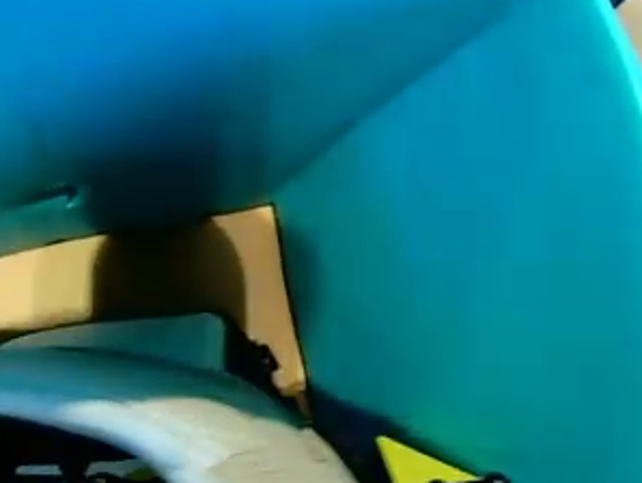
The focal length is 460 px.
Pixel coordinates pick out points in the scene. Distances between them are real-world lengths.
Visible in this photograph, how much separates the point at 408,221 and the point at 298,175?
5.1 cm

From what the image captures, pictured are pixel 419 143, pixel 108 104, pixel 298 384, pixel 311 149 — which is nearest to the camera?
pixel 108 104

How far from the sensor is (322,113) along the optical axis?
3.52 inches

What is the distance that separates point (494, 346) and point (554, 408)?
0.016 metres

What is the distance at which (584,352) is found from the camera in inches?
2.21

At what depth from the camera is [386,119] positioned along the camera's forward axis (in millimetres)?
91

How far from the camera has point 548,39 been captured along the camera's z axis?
53mm

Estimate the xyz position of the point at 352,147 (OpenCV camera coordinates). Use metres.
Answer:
(0.007, -0.022, 0.105)

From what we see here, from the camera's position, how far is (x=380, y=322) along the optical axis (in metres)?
0.109

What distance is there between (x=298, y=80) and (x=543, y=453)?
0.247 feet

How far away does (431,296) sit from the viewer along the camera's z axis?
0.089 metres

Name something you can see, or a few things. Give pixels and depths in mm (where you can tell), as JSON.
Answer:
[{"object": "shoe", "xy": [227, 456]}, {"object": "tall teal wall", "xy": [117, 46], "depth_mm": 49}]

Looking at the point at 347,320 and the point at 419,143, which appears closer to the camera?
the point at 419,143

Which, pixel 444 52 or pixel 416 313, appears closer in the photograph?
pixel 444 52

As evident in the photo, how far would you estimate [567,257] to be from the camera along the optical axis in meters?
0.058

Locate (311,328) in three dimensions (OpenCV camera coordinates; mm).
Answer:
(-3, 29, 149)

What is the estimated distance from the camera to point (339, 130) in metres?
0.102

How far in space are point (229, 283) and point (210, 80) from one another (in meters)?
0.100
